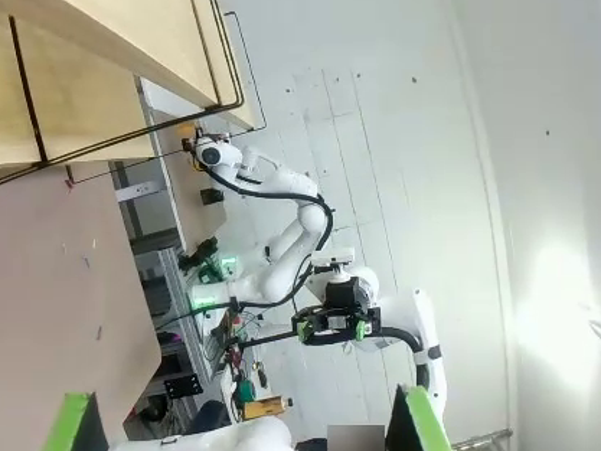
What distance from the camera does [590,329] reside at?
2560 millimetres

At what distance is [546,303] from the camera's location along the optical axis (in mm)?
3111

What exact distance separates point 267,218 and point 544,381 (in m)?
2.34

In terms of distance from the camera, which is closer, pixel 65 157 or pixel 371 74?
pixel 65 157

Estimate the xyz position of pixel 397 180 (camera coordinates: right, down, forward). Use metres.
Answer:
(0.718, -0.333, 3.835)

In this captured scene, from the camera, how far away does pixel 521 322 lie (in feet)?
11.87

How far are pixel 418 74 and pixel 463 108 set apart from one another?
411 millimetres

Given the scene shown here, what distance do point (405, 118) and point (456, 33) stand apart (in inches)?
29.35

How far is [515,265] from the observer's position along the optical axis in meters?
3.54

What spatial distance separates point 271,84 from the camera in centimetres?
378.0

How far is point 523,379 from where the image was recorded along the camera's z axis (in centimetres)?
370.3

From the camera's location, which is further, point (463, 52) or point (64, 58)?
point (463, 52)

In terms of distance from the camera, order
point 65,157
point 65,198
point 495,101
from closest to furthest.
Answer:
point 65,157
point 65,198
point 495,101

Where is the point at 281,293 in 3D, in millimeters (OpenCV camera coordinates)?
(-76, 279, 2152)

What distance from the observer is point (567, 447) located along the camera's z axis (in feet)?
9.77

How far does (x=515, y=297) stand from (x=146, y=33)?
386.8 cm

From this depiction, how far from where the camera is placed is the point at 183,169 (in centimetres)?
236.2

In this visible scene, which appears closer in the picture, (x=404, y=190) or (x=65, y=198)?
(x=65, y=198)

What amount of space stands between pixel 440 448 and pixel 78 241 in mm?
834

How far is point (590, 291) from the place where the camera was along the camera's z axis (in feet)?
8.22

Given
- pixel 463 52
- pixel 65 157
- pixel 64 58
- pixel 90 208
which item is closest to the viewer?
pixel 65 157

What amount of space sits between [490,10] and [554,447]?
9.565 feet

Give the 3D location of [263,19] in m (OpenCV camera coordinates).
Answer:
(-0.248, -1.531, 3.680)
